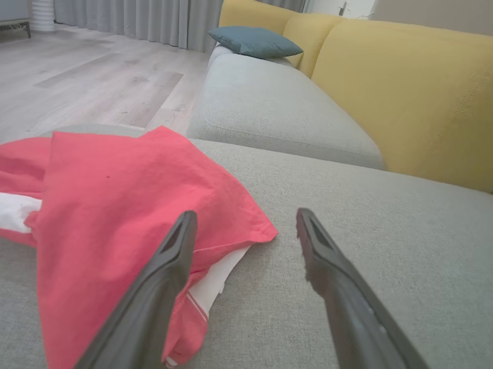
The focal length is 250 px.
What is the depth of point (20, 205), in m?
0.192
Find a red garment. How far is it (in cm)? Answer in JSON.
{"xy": [116, 183], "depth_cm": 17.5}
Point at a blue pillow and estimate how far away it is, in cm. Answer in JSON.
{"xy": [253, 41], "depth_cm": 151.8}
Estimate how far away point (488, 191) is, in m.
0.704
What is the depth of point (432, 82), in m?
0.637
